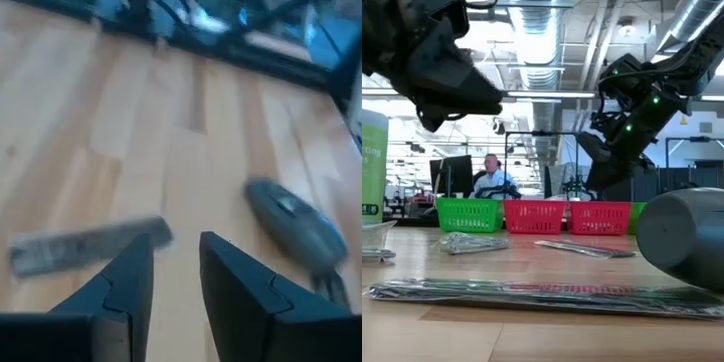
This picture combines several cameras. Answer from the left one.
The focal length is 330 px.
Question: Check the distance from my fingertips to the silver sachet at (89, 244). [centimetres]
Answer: 15.9

